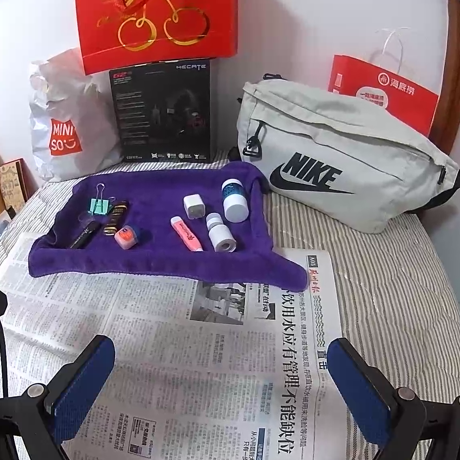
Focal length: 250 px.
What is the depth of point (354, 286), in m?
0.305
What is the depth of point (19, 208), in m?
0.703
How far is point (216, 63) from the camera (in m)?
0.384
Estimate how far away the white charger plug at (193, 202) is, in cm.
39.0
